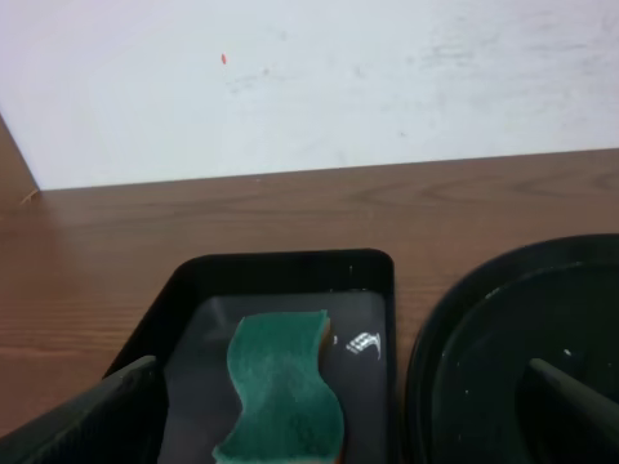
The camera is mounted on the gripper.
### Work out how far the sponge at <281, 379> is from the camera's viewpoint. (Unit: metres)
0.264

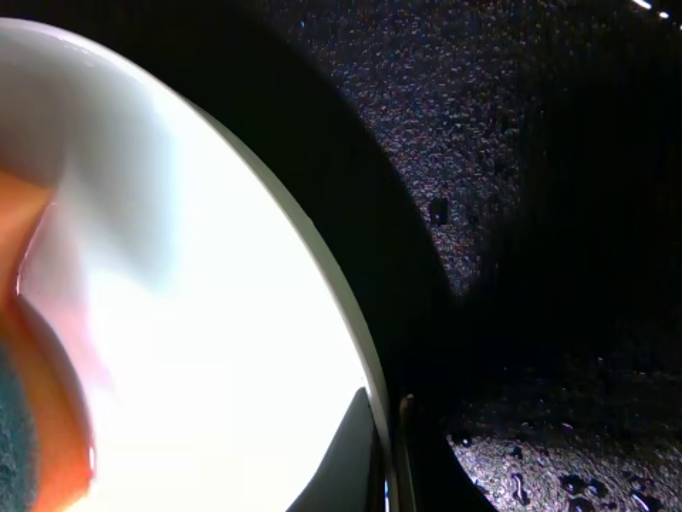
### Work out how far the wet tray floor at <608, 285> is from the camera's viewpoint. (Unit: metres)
0.074

